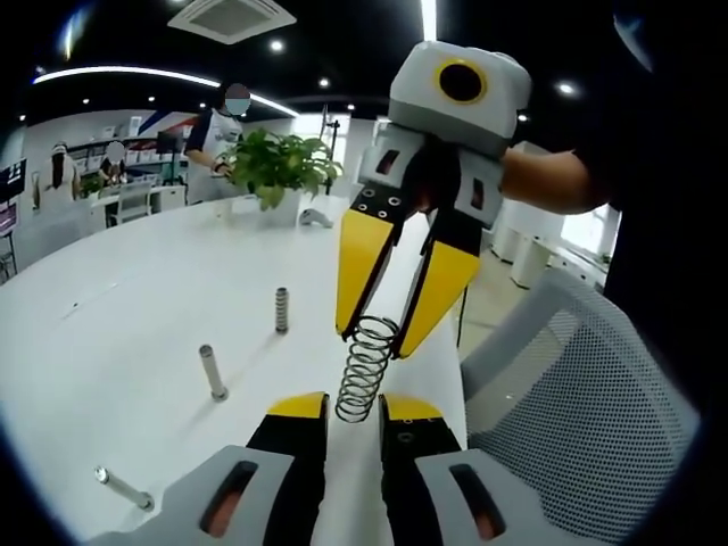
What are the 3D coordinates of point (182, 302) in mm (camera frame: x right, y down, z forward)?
(-261, 29, 286)

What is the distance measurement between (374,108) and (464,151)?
5186 millimetres

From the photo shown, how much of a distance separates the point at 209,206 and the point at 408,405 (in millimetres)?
1262

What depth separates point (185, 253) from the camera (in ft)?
1.462

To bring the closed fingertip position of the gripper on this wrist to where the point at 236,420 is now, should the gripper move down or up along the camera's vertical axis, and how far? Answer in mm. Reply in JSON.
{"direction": "down", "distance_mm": 56}

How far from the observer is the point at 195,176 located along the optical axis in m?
1.058

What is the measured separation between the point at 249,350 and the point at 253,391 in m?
0.058

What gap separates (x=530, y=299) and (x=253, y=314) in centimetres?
34.4

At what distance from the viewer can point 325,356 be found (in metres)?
0.252

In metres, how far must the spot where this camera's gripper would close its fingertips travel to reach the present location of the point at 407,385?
0.131

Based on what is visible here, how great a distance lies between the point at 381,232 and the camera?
0.093 m

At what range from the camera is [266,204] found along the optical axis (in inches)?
26.27

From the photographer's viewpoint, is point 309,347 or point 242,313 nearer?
point 309,347

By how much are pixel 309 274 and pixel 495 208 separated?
0.371m

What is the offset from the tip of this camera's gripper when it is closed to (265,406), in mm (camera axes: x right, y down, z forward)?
(-85, 49, 62)

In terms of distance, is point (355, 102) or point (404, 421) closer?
point (404, 421)

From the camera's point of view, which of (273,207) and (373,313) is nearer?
(373,313)

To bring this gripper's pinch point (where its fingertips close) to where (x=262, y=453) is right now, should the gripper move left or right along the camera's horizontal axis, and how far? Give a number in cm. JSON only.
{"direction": "left", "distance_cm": 3.3}

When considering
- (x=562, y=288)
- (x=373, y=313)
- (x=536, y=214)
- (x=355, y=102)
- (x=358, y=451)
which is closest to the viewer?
(x=358, y=451)

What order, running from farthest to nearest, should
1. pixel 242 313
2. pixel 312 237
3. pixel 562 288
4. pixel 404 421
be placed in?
pixel 312 237, pixel 242 313, pixel 562 288, pixel 404 421

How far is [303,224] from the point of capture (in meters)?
0.804

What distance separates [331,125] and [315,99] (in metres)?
2.807

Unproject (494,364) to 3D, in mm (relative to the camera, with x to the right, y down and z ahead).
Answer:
(159, 97, 240)

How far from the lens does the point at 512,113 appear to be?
0.293ft

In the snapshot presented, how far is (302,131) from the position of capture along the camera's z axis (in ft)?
14.646

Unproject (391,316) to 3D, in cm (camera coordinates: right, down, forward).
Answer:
(4.8, 5.0, 34.7)

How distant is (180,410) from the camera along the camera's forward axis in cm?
14.4
